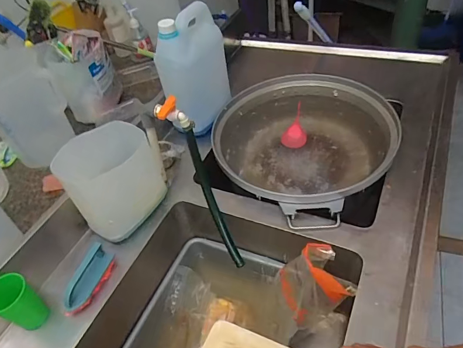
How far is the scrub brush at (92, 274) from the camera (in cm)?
73.0
